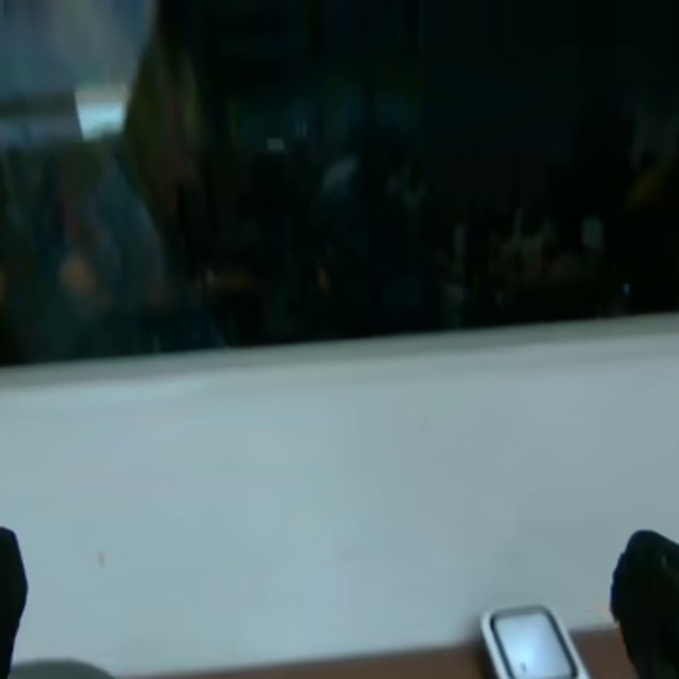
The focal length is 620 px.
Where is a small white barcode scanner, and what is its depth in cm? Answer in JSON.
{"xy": [532, 653], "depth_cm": 63.5}
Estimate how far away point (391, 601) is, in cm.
72.0
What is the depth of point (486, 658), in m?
0.72
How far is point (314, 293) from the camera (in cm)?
64.8
